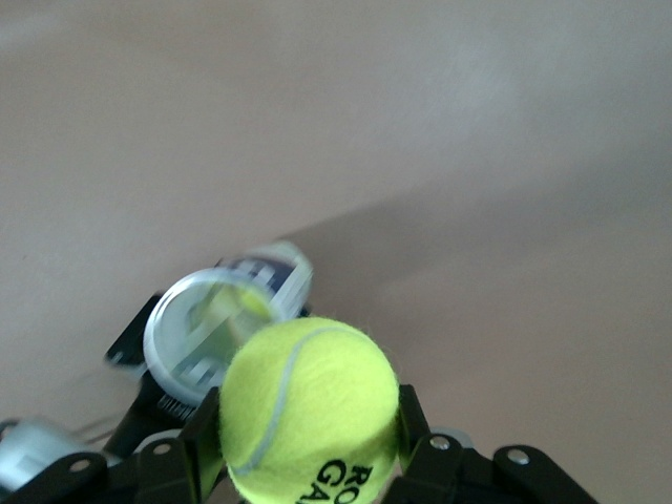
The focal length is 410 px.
Input: Tell me how far into the scene pixel 131,75 sits, measured from the camera.
Output: 15.5 inches.
Input: Pixel 186,438 is how far from the camera?
Output: 4.7 inches.
Input: Is pixel 191,160 less than 30 inches from the camera?
Output: Yes.
Input: I'd like the distance from the camera to pixel 401,16.
Output: 15.2 inches.
Input: Going by depth from the camera, is pixel 210,138 the nearer one relative to pixel 40,429?
Output: No.
Input: At what distance from the camera does pixel 41,447 appear?
Output: 9.3 inches.
Input: Please estimate how far pixel 191,160 lies from pixel 210,138.
Output: 1.2 inches.
Input: Tell me the distance between pixel 40,429 and pixel 401,16.
Output: 17.2 inches.
